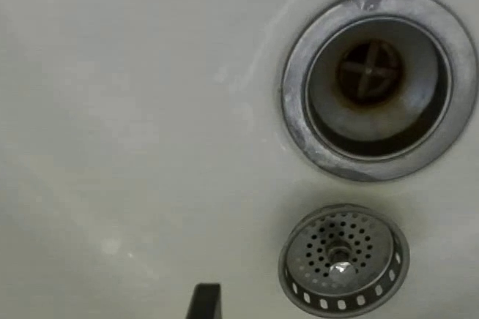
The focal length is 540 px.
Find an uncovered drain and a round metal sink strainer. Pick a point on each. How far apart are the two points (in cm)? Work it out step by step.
Uncovered drain: at (379, 83), depth ≈ 32.0 cm
Round metal sink strainer: at (343, 254), depth ≈ 35.4 cm
Gap across the image ≈ 10.4 cm
Depth gap = 35.4 - 32.0 = 3.4 cm
Straight-line distance = √(gap across the image² + depth gap²) = √(10.4² + 3.4²) = 10.9 cm
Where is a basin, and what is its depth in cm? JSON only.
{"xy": [54, 171], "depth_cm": 34.4}
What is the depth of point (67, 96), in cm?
32.0
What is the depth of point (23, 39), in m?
0.30
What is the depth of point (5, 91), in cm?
31.8
